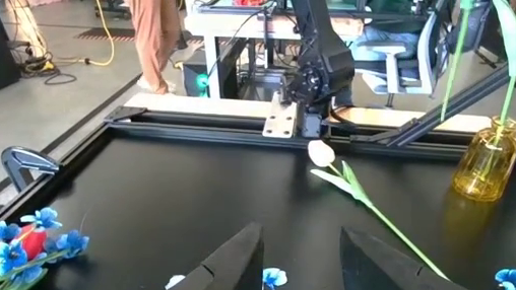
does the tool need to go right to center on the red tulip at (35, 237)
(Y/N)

N

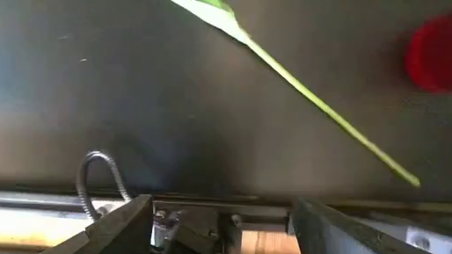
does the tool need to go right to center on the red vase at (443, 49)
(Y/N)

Y

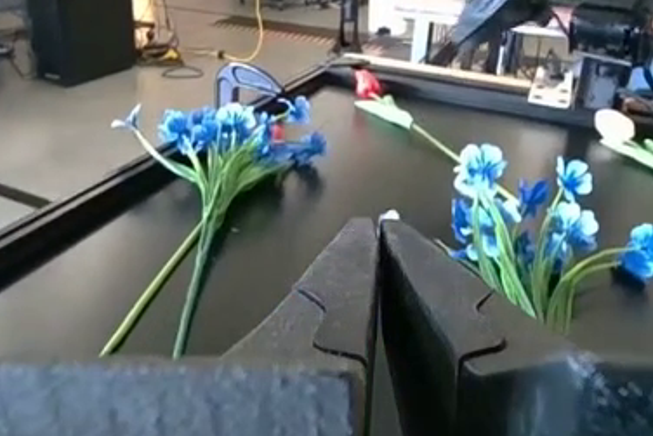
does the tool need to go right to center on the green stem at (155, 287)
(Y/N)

N

